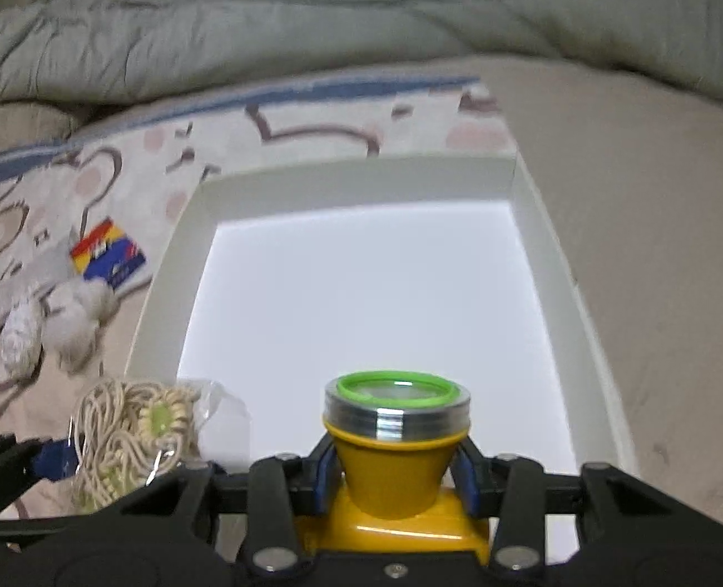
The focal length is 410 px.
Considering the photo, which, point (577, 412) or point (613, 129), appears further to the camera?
point (613, 129)

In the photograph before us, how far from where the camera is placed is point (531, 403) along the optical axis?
0.235 m

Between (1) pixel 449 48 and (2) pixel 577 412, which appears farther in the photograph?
(1) pixel 449 48

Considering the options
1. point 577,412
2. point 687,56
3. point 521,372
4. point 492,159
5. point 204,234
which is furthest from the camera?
point 687,56

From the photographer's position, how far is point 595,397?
19.3cm

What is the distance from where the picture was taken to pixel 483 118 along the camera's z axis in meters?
0.406

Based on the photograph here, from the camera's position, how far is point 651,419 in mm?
227

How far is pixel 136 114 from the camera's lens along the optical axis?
1.926 ft

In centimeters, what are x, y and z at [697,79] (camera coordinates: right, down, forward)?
(61.2, -43.4, 50.5)

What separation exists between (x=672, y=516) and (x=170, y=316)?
0.988 ft

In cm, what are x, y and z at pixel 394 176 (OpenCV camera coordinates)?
(2.6, -9.7, 32.9)

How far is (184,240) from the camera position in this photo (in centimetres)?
30.7

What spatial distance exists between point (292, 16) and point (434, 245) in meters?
0.492

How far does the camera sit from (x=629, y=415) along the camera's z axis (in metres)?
0.232

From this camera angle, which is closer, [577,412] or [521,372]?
[577,412]

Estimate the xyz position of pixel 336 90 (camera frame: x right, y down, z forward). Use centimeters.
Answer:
(-3.7, -26.5, 49.0)

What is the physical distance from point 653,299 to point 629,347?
62mm

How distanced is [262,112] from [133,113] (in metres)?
0.338

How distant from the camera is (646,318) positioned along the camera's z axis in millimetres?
275

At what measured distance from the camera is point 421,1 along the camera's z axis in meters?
0.526

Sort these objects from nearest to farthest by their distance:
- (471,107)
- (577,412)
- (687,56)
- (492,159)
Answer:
1. (577,412)
2. (492,159)
3. (471,107)
4. (687,56)

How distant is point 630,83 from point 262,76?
62.4 centimetres

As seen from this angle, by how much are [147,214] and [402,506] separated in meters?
0.403
